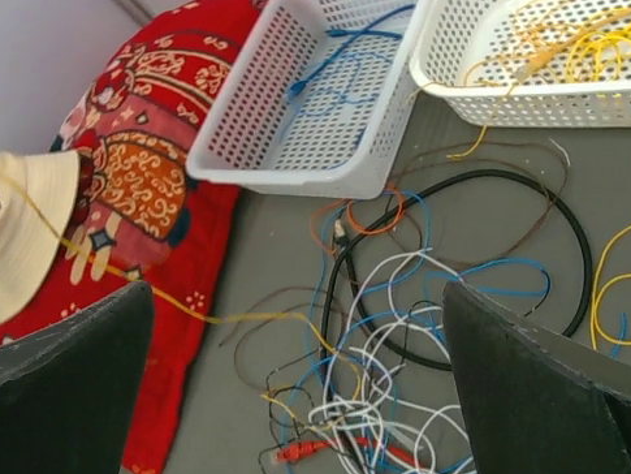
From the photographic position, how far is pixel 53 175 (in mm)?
620

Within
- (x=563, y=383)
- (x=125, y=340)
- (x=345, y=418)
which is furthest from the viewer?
(x=345, y=418)

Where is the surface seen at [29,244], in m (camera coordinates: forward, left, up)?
(0.584, 0.332, -0.008)

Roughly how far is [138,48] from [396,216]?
437 mm

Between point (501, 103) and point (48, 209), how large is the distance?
1.690ft

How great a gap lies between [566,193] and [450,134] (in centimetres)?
14.8

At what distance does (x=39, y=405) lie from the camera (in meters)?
0.084

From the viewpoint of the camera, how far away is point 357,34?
28.72 inches

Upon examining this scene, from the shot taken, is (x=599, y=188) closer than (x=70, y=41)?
Yes

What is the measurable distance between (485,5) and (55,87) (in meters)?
0.673

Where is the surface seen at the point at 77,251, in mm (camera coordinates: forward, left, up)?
(597, 281, -18)

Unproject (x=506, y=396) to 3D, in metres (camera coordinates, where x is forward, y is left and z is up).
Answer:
(0.104, -0.039, -0.032)

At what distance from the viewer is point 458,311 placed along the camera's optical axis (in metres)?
0.136

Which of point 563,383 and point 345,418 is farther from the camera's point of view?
point 345,418

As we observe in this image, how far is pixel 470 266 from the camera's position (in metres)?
0.484

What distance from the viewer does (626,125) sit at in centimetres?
45.5

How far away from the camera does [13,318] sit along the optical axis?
0.590 m

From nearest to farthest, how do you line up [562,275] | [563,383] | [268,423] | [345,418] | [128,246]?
[563,383]
[562,275]
[345,418]
[268,423]
[128,246]

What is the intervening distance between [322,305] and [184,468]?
22.8 centimetres

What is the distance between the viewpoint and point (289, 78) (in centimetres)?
72.7

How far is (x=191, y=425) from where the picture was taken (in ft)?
1.870

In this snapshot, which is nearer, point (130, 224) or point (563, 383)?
point (563, 383)

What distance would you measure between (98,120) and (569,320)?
1.984 ft
